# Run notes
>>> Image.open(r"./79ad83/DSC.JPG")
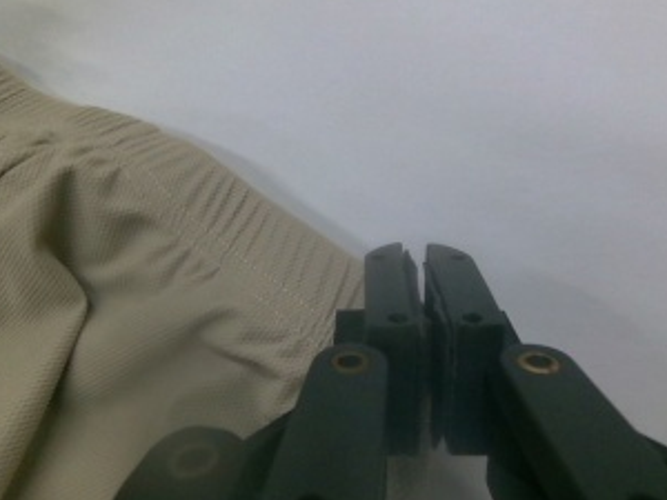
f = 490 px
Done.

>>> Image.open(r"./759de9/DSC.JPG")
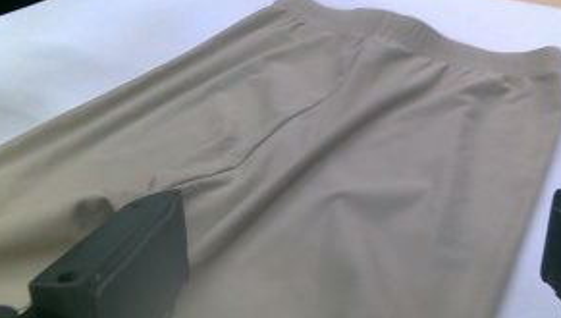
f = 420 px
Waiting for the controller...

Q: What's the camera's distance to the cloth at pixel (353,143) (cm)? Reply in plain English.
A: It's 25.8 cm away.
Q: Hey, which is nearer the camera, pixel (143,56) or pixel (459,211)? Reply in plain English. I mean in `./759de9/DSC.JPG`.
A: Closer: pixel (459,211)
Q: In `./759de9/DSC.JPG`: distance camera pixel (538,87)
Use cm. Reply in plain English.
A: About 27.5 cm.
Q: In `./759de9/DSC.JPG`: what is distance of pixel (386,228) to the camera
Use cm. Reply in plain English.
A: 20.4 cm or so.
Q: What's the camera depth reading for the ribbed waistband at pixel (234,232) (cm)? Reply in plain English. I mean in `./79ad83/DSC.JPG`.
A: It's roughly 14.5 cm from the lens.
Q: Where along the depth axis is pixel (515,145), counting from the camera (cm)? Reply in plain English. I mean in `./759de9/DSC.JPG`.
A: 23.6 cm or so.
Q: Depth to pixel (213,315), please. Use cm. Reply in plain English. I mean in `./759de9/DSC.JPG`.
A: About 18.3 cm from the camera.
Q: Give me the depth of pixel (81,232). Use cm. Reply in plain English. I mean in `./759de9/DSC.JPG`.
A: Maybe 23.1 cm.
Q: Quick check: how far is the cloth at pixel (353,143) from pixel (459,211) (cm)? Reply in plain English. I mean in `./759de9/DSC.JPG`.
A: Approximately 7.9 cm.
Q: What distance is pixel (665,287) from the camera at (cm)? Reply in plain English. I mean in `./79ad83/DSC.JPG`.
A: 11.4 cm or so.
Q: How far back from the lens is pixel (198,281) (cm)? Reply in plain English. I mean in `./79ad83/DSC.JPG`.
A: 13.6 cm or so.
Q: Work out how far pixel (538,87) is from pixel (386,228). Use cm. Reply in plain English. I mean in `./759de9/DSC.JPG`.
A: Roughly 16.8 cm in a straight line.
